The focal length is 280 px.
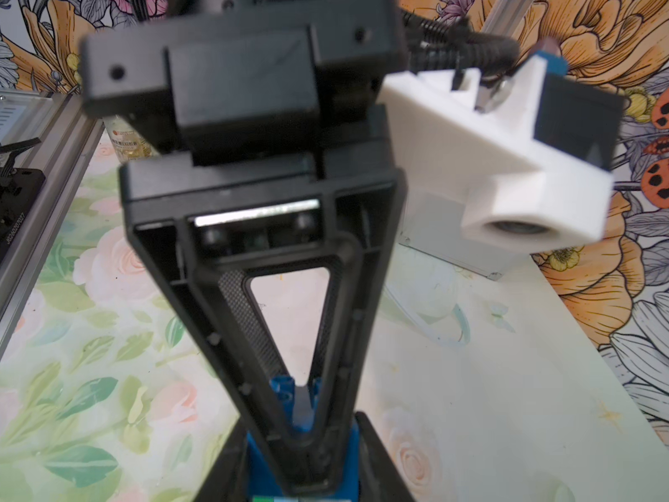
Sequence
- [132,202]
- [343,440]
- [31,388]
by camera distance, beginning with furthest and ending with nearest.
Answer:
[31,388] > [343,440] > [132,202]

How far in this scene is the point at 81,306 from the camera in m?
0.272

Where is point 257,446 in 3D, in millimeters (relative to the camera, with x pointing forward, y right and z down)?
(75, -22, 52)

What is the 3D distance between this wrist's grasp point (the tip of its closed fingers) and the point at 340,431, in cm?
1.8

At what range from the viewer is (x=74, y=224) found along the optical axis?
32.5 centimetres

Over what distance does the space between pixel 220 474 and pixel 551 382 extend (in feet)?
1.505

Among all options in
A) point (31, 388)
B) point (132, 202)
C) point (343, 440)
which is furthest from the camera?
point (31, 388)

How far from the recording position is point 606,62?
1.499 ft

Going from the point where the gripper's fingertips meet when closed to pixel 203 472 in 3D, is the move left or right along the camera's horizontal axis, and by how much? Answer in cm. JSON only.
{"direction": "left", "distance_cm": 10.3}

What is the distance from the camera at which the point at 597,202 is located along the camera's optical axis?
9.7cm

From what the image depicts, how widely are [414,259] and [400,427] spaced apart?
227 mm

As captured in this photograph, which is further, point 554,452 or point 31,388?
point 554,452

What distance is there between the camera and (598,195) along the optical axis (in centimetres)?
9.7

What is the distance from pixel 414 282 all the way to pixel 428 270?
0.037 meters

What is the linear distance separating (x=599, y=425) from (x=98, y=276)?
62.3 cm

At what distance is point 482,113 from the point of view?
0.096 metres

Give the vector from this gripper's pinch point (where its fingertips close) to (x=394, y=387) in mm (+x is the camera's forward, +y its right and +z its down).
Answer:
(230, 77, 90)

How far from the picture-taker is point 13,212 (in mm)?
297

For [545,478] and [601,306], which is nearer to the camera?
[545,478]

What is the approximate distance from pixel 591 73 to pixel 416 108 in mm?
555

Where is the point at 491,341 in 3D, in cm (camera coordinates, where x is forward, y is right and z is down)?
(40.2, 20.7, 11.4)

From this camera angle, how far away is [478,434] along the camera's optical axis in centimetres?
32.1

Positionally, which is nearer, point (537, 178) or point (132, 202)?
point (132, 202)

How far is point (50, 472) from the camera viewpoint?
0.640ft

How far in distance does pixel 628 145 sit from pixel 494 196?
0.484m

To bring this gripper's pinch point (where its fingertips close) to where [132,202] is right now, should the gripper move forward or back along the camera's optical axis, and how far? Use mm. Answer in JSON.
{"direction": "back", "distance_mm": 36}

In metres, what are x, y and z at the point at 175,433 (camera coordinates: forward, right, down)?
(0.235, -0.146, 0.155)
